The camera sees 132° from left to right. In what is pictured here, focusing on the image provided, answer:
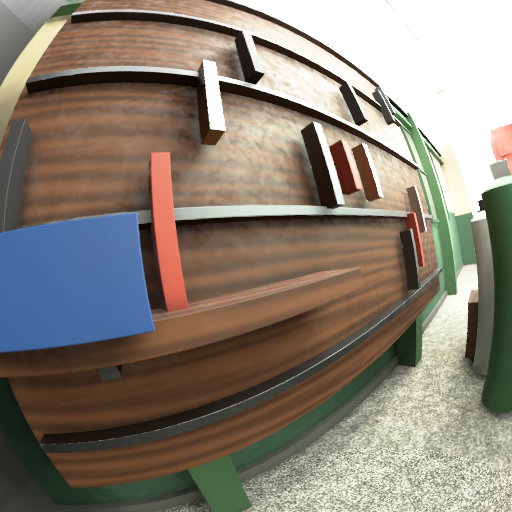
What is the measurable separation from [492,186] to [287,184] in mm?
1118

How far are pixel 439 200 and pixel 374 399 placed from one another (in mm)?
3433

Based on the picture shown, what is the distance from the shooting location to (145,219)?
34.7 cm

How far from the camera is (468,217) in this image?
167.42 inches

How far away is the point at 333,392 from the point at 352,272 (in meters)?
0.405

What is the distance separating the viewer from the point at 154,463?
11.69 inches

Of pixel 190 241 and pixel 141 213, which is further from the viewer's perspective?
pixel 190 241

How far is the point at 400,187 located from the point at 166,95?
3.991 feet

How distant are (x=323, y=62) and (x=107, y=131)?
1228 mm

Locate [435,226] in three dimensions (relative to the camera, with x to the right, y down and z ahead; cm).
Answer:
(302.5, -49.7, 286.4)

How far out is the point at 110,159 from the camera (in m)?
0.352

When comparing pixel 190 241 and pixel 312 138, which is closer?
pixel 190 241

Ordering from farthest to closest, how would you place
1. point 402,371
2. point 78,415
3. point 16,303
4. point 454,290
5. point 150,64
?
point 454,290 > point 402,371 > point 150,64 > point 78,415 > point 16,303

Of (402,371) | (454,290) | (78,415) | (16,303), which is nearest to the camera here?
(16,303)

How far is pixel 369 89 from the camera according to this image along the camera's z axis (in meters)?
1.190

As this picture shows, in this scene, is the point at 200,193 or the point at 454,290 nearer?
the point at 200,193

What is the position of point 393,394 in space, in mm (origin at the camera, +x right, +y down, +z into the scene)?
(1032, 1040, 1214)

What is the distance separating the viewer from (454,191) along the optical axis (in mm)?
4518

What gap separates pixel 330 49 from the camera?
95.7 cm

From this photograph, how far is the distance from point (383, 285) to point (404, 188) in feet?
2.337

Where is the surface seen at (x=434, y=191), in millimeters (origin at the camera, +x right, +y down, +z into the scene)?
(3107, -1123, 2874)

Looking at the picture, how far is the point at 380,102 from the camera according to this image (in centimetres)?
110.0

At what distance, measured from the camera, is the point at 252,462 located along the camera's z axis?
32.76 inches
